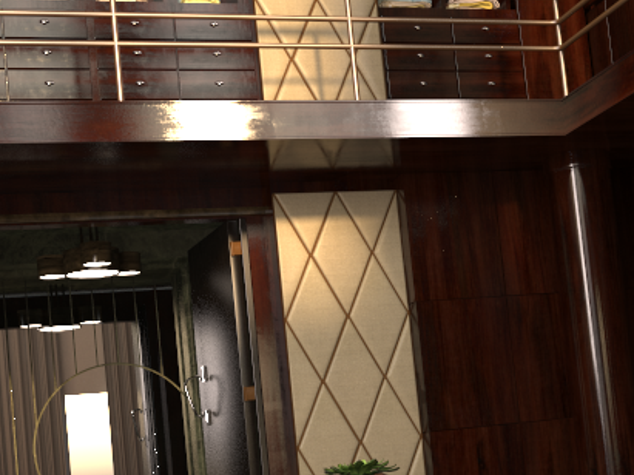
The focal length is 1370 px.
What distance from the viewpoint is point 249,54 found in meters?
6.54

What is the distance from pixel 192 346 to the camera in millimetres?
7885

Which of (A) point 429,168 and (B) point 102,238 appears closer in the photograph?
(A) point 429,168

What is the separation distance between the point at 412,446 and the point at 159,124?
6.32 ft

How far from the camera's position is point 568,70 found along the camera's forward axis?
6957mm

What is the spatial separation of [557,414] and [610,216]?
975mm

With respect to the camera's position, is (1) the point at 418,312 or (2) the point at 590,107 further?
(1) the point at 418,312

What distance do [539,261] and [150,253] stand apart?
2.36 metres

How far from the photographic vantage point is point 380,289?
6.42 m

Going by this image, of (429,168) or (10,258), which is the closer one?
(429,168)

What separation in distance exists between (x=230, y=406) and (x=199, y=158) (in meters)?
1.33

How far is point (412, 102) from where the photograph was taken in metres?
5.83

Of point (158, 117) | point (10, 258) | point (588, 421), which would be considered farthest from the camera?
point (10, 258)

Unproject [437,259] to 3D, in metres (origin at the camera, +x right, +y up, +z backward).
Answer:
(0.57, -0.11, -6.42)

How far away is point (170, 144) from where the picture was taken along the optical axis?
5579mm

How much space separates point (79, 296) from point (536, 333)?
2.83m

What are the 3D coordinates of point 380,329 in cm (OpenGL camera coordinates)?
(30, -43, -638)

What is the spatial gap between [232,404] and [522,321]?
1433 millimetres

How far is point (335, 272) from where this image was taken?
638 centimetres

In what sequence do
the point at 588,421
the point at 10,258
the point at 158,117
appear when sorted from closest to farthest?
the point at 158,117
the point at 588,421
the point at 10,258

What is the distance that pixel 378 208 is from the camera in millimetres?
6492

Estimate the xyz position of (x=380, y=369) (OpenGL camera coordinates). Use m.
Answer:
(0.29, -0.61, -6.35)

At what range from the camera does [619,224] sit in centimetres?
671
